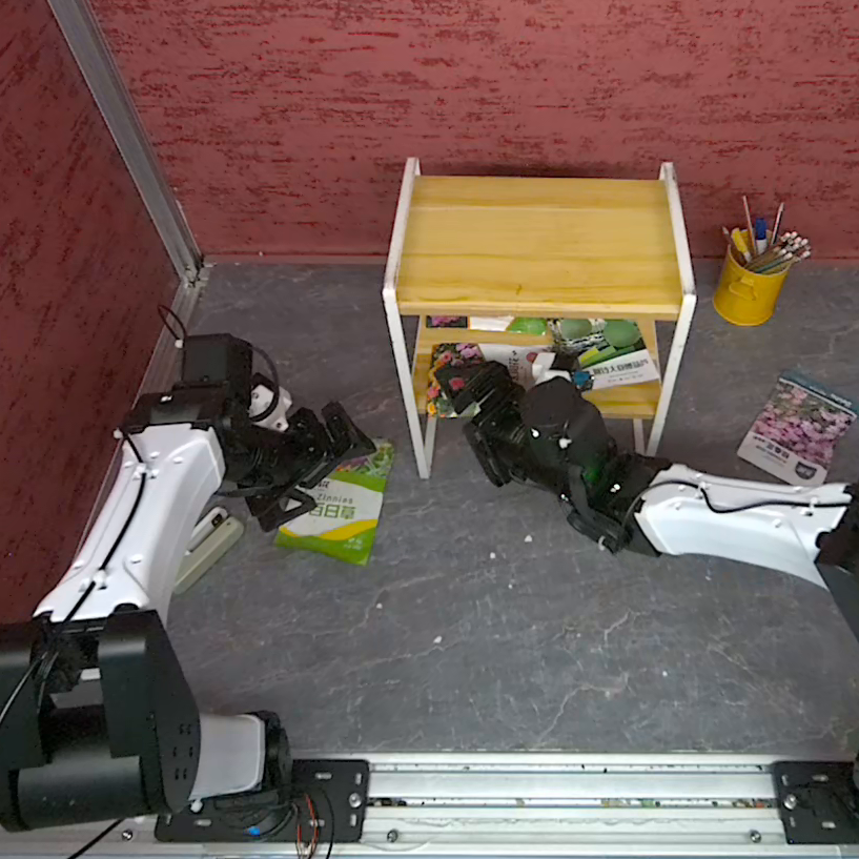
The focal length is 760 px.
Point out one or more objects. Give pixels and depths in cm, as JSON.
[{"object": "yellow pen cup", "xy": [751, 287], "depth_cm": 108.8}]
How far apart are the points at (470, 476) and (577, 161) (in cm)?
48.4
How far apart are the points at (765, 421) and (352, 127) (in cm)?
70.4
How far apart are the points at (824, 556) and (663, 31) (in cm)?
70.6
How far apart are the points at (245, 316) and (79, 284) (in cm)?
24.1
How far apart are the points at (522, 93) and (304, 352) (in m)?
0.487
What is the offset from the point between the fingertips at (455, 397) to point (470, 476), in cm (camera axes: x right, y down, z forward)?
0.8, 11.3, 13.0
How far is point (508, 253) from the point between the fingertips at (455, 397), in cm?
18.4
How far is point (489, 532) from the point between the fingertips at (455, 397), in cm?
19.6
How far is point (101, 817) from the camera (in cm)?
42.7
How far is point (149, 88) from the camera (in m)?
1.029
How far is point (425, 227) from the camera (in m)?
0.806
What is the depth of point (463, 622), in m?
0.873
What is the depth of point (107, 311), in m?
1.041
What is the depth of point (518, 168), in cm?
111.9
